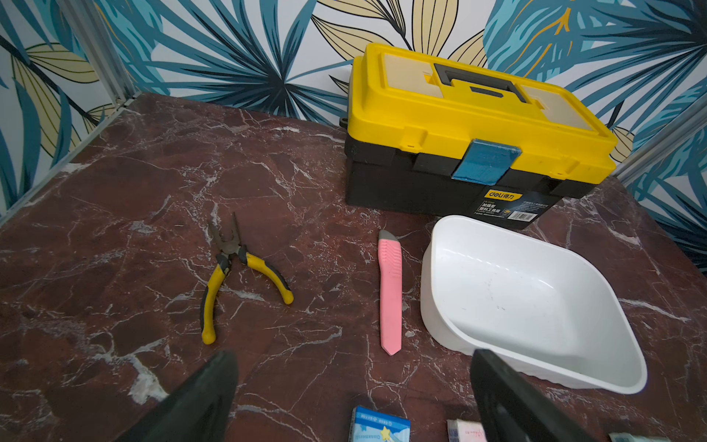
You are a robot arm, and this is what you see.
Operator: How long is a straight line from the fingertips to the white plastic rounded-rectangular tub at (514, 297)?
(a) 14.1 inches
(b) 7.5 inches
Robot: a
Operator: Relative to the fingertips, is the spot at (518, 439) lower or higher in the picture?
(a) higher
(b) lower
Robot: b
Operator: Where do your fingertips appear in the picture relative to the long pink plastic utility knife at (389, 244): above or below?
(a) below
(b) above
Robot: a
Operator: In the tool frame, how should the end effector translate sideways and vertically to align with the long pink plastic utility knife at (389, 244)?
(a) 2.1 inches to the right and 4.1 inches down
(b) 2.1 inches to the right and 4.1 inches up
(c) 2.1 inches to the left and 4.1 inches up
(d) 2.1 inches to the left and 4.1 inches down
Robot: a
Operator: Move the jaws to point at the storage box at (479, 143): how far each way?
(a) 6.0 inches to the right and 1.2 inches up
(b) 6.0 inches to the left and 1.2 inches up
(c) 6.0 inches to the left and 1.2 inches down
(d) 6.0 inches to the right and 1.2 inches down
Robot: a
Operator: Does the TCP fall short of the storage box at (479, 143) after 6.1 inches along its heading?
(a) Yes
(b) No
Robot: a
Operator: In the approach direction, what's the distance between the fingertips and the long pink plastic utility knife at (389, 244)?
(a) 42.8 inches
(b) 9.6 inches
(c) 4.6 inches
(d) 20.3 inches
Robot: b
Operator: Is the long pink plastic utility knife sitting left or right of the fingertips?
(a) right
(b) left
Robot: a
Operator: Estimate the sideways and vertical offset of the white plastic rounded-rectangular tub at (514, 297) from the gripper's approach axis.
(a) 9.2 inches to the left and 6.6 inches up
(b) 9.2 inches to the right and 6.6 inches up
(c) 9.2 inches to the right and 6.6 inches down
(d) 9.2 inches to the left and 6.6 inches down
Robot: c
